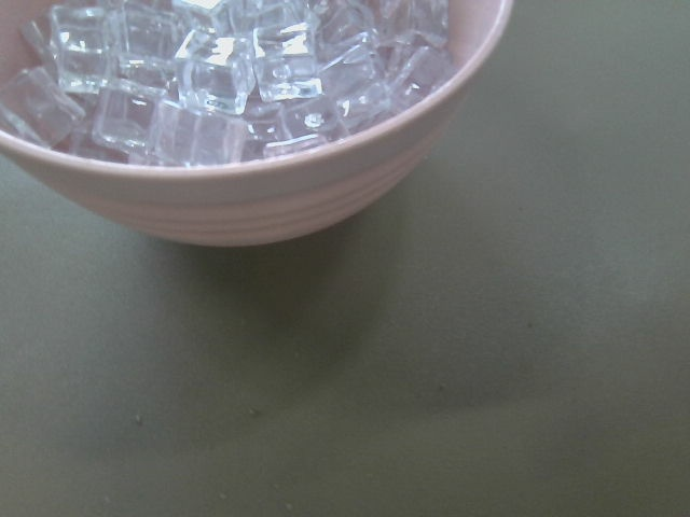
Input: Checking: how far is the spot at pixel (x=42, y=495) from my camera right now, in m? Just the number.
Output: 0.178
Input: Camera-to-spot at pixel (x=314, y=373) range, in m? Just the number.
Output: 0.215
Input: Camera distance of the spot at pixel (x=559, y=138), in m? Just the number.
Output: 0.306
Input: What depth does the camera see the spot at pixel (x=258, y=187) at, in m? Just the number.
Output: 0.138
Input: How much deeper does the spot at pixel (x=526, y=193) sit in the image than the spot at pixel (x=198, y=441), in m? Just the number.
Output: 0.088
Input: Can you tell how far the spot at pixel (x=438, y=184) is from the camera, in m? Just the number.
Output: 0.275
